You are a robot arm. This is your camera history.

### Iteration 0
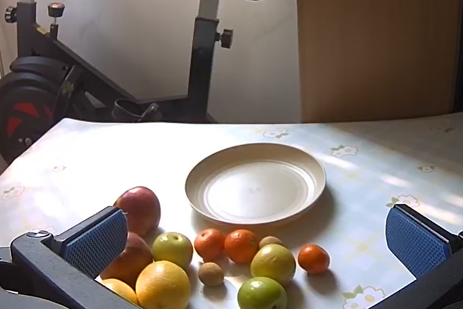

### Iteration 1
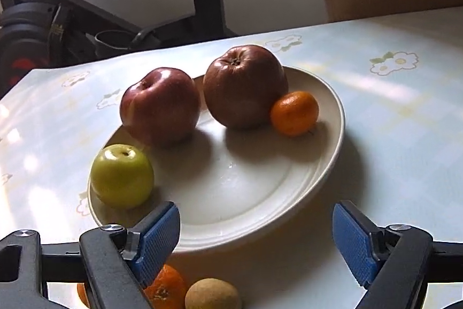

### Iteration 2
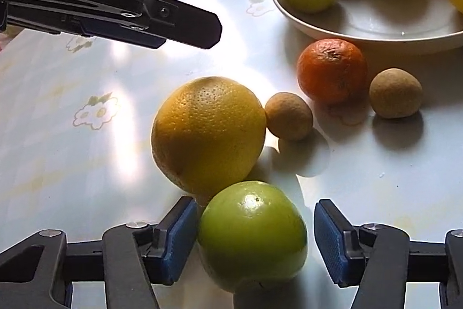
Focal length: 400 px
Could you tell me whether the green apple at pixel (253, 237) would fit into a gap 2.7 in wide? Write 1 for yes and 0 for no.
1

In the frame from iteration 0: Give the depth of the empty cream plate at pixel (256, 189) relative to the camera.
The empty cream plate at pixel (256, 189) appears at a camera distance of 22.0 in.

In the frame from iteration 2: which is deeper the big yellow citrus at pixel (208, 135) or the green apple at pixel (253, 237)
Looking at the big yellow citrus at pixel (208, 135) and the green apple at pixel (253, 237), the one further back is the big yellow citrus.

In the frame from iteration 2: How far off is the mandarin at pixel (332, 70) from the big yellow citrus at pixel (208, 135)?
Between the big yellow citrus at pixel (208, 135) and the mandarin at pixel (332, 70), the distance is 3.1 in.

